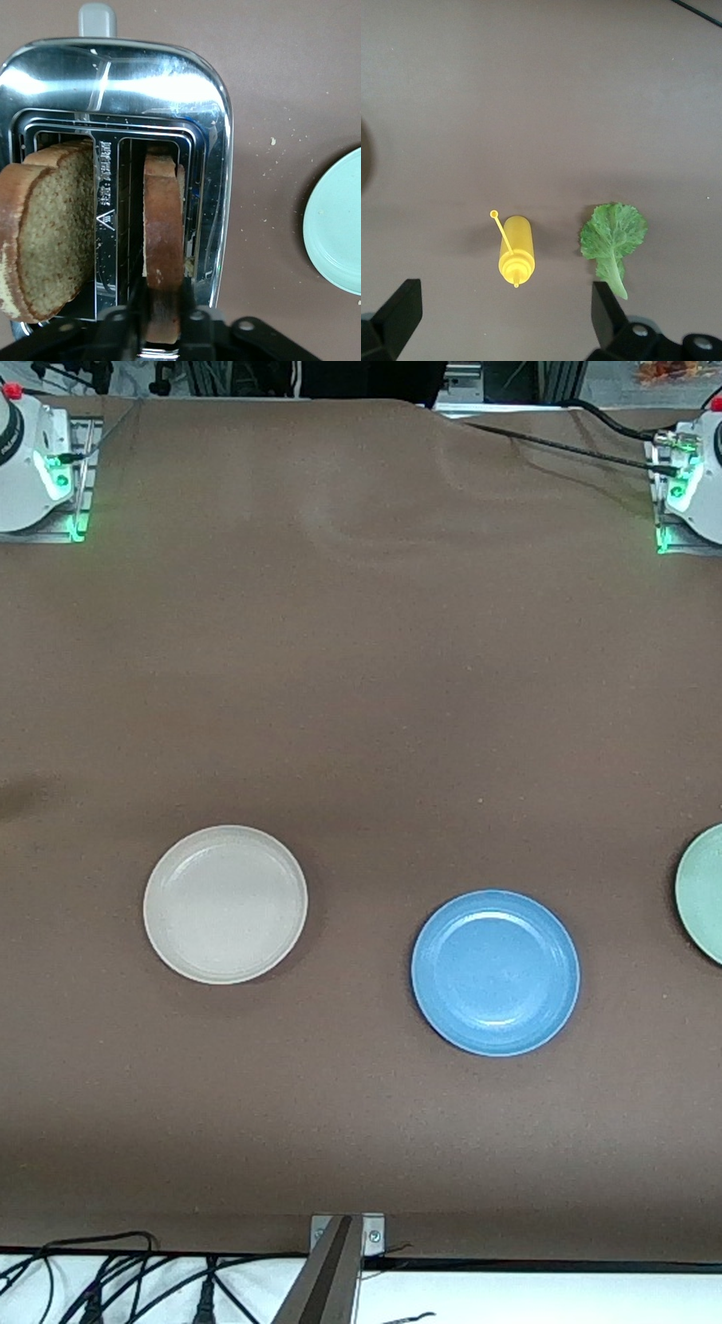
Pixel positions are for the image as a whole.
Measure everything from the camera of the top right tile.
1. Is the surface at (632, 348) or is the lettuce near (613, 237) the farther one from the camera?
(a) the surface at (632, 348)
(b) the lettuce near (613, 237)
(b)
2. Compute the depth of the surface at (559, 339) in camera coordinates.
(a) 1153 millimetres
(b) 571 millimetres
(b)
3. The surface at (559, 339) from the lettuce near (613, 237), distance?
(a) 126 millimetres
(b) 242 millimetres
(b)
